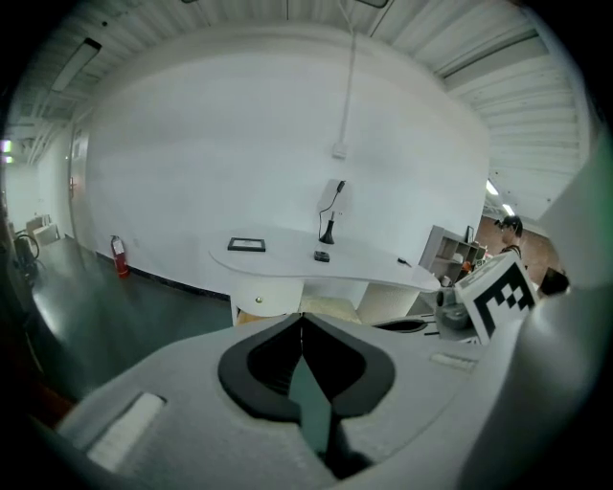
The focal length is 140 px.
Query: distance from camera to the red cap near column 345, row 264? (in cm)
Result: Can't see any red cap
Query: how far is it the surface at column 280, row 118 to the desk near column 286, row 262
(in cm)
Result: 92.6 cm
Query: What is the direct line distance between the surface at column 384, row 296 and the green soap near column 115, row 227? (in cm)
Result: No green soap visible
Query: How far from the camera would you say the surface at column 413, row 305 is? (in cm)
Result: 115.1 cm
